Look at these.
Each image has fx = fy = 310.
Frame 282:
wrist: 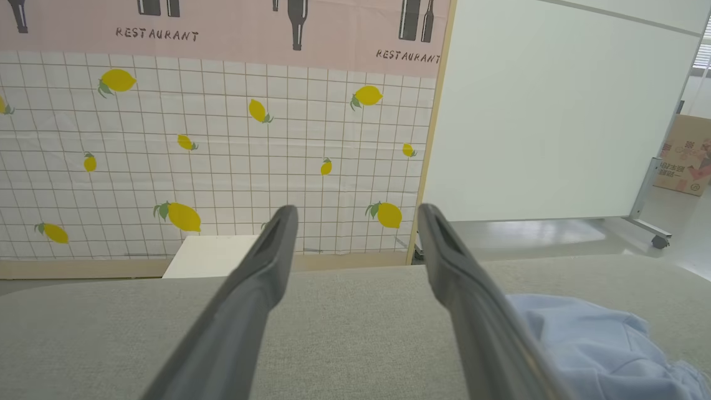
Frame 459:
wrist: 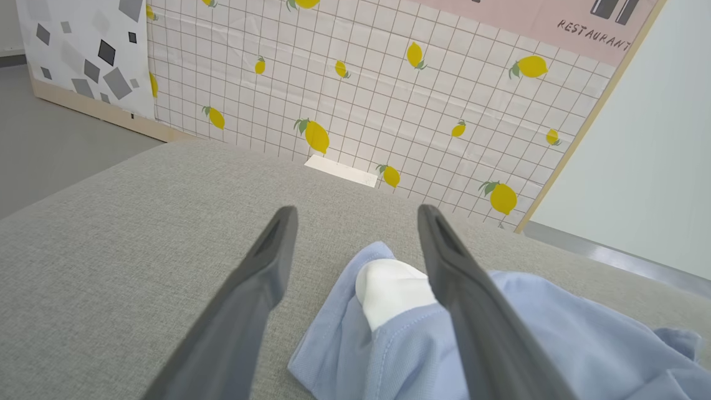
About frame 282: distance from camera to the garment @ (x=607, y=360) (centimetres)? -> around 21.4 centimeters
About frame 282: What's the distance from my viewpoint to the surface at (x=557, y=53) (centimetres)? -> around 104.8 centimeters
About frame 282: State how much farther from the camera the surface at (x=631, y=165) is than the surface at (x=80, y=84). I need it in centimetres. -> around 68.9 centimeters
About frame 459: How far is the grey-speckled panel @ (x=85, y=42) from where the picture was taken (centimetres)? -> around 92.1 centimeters
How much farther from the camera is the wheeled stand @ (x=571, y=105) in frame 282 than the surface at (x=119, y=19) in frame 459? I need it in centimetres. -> 28.4 centimeters
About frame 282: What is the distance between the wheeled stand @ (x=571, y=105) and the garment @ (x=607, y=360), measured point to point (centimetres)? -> around 122.1 centimeters
